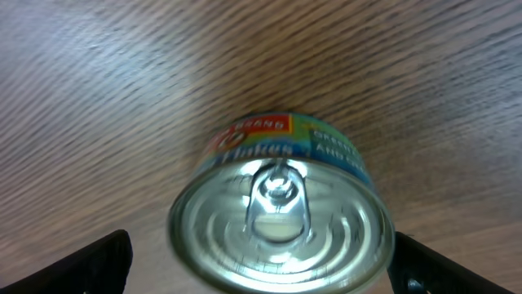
Tell me how far the end effector's fingertips are from the can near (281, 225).
~1.6 cm
